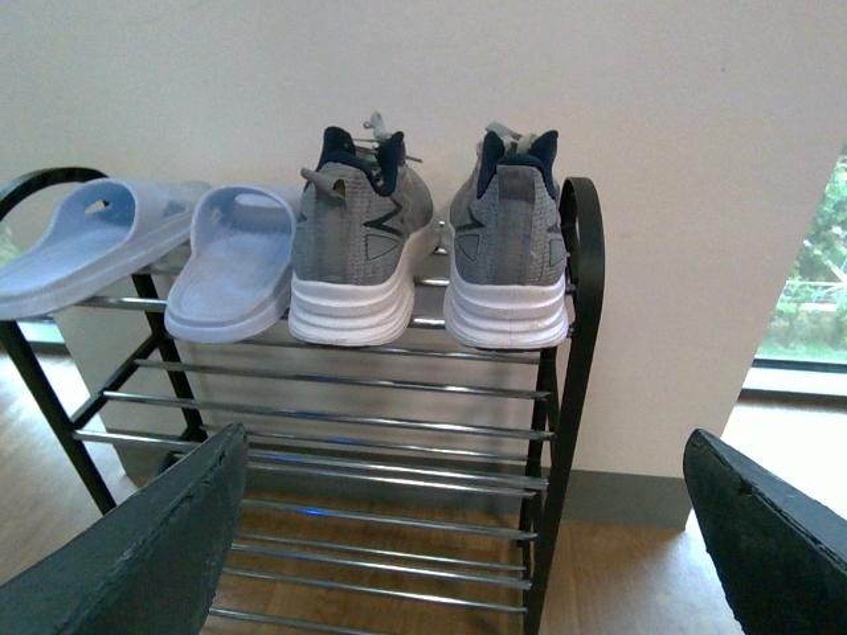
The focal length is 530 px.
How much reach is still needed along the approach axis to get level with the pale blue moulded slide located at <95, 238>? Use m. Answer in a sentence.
To be level with the pale blue moulded slide located at <95, 238>, the gripper must still advance 0.337 m.
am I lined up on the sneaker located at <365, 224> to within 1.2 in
no
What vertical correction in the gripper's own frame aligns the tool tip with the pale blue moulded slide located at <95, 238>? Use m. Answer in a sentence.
For the arm to point straight at the pale blue moulded slide located at <95, 238>, its up/down shift in the gripper's frame is 0.087 m down.
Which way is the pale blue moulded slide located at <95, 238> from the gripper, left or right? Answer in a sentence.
Compared with the jaws, the pale blue moulded slide located at <95, 238> is off to the left.
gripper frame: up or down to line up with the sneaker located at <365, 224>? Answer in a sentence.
In the gripper's own frame, the vertical direction toward the sneaker located at <365, 224> is down.
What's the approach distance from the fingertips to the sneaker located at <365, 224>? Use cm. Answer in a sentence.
In the pointing direction, the distance still to close between the jaws and the sneaker located at <365, 224> is 24.8 cm.
